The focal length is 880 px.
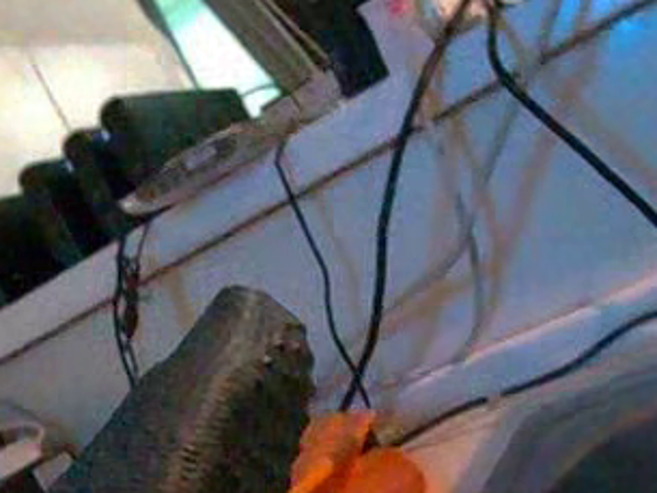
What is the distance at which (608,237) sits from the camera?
531 millimetres

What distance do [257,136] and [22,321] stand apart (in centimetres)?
31.8

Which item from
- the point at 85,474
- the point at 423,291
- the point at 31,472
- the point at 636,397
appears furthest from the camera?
the point at 31,472

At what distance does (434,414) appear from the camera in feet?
1.978

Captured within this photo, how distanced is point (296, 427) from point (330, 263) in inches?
20.49

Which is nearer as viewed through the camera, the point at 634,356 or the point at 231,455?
the point at 231,455

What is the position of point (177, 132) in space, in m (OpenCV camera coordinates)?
(-0.124, -0.097, 0.754)

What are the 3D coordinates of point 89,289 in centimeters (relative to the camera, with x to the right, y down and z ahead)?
(-18.9, 3.5, 72.9)

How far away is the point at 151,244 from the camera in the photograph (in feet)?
2.227

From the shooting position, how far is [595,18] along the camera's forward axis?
478 millimetres

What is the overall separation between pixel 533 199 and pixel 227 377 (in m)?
0.490

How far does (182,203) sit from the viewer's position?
25.64 inches

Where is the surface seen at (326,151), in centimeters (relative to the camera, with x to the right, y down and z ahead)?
(0.0, -6.4, 58.6)

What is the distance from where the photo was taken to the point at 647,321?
1.703 ft

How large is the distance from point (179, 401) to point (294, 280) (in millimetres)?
555

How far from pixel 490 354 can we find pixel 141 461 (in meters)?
0.530

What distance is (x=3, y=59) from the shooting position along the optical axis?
1.134 meters

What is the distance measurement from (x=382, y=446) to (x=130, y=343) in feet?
0.829

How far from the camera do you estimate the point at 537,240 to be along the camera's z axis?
0.555 m

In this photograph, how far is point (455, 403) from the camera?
1.946 ft

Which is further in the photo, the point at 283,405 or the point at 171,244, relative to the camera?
the point at 171,244

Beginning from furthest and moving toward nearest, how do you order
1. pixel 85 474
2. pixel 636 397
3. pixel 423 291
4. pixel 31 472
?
pixel 31 472 → pixel 423 291 → pixel 636 397 → pixel 85 474

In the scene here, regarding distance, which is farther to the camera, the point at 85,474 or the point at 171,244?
the point at 171,244
